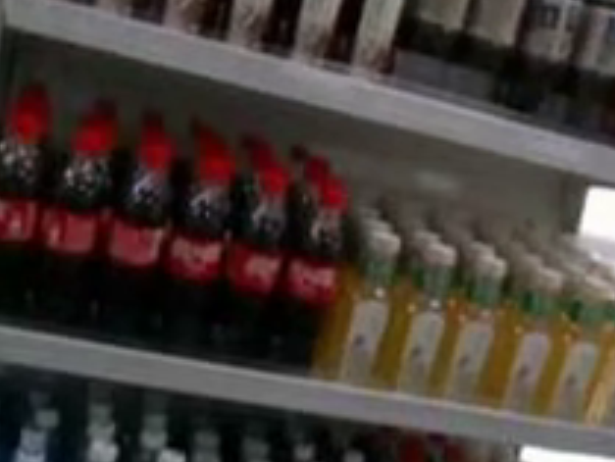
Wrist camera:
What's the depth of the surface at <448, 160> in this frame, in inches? 60.1 in
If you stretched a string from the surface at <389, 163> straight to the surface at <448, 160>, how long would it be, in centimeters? 9.7 cm
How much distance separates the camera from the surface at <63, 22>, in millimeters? 1039 mm
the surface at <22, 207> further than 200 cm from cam No
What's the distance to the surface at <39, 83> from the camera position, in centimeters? 132.3 cm
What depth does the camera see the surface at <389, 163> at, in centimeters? 150.2 cm
